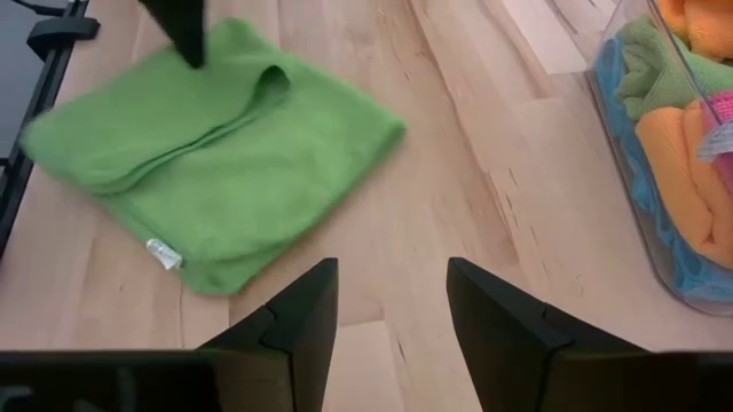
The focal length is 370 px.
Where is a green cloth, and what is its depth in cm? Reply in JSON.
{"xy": [655, 87], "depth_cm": 24.7}
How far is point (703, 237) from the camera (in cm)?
20.1
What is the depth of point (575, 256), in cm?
24.2
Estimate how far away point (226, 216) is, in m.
0.258
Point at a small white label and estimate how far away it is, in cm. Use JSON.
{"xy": [172, 259], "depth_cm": 24.0}
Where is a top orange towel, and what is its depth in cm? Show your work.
Location: (670, 127)
Edges: (664, 108), (718, 263)
Span in pixels = √((718 − 664)² + (263 − 108)²) = 164 px
True span ≈ 10.0 cm
Depth = focal length × true span / span in pixels = 370 × 10.0 / 164 = 22.6 cm
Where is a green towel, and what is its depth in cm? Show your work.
Location: (220, 150)
Edges: (133, 233), (280, 51)
Span in pixels = √((280 − 133)² + (233 − 51)²) = 234 px
True span ≈ 19.0 cm
Depth = focal length × true span / span in pixels = 370 × 19.0 / 234 = 30.0 cm
